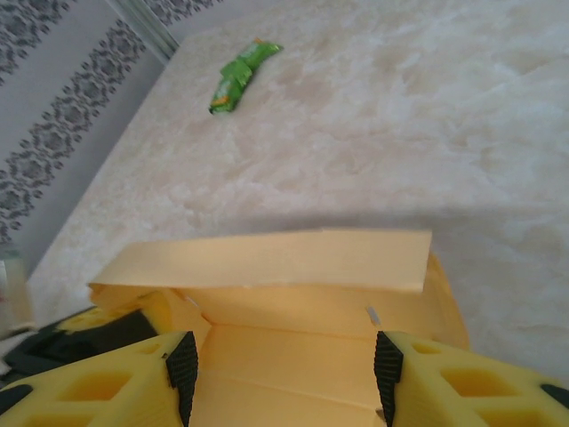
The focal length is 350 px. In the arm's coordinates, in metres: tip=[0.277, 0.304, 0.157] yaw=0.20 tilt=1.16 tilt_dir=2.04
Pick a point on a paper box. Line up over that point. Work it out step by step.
Paper box: pixel (285, 310)
Going straight down, the gripper lands at: (419, 413)
Error right in the picture ~ -0.063 m
Error up in the picture ~ 0.061 m
Picture right, in the arm's axes = (cos(yaw), sin(yaw)) = (cos(0.20), sin(0.20)) = (0.980, 0.199)
Picture up, in the arm's axes = (-sin(yaw), cos(yaw)) = (-0.199, 0.980)
Move = error right * picture right + error up * picture up = -0.063 * (0.980, 0.199) + 0.061 * (-0.199, 0.980) = (-0.074, 0.047) m
New position = tip + move = (0.277, 0.304) + (-0.074, 0.047) = (0.203, 0.351) m
Length of the move = sqrt((-0.074)**2 + 0.047**2) = 0.088 m
Already lined up (within 0.02 m)? 0.088 >= 0.02, so no
